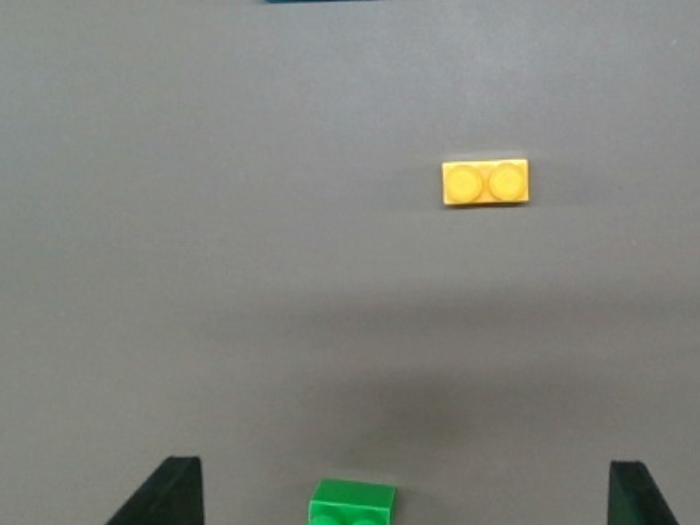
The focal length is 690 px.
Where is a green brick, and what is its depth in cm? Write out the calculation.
Position in the image: (351, 513)
Edge pixels: (309, 511), (392, 521)
Apparent size = √((392 − 309)² + (521 − 511)²) = 84 px
True size ≈ 6.4 cm
Distance from the camera = focal length × true size ÷ apparent size = 690 × 6.4 ÷ 84 = 52.6 cm
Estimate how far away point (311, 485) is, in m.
0.566
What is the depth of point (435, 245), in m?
0.545
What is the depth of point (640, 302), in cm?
54.6
